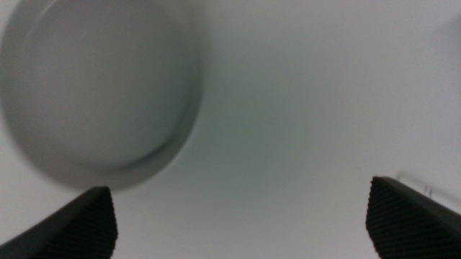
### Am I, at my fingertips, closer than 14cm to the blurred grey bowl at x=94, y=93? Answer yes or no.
No.

